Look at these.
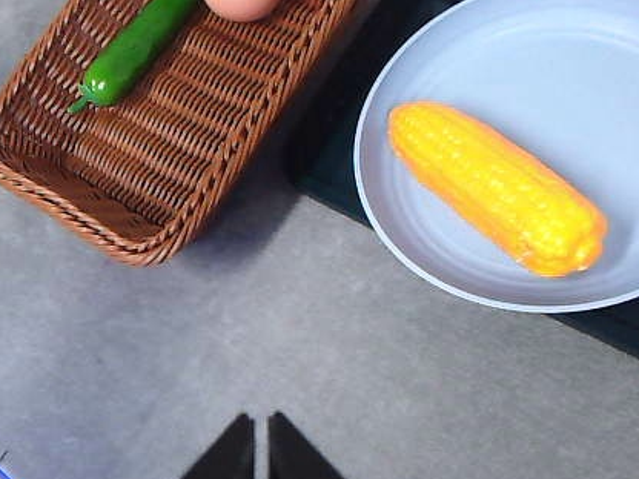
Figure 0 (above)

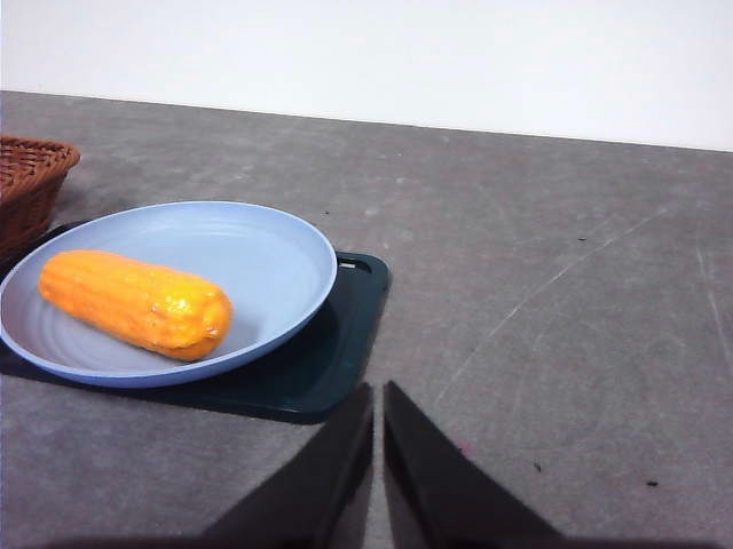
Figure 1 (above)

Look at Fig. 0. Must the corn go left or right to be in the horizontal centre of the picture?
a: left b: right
a
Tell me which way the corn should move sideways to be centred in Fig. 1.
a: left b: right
b
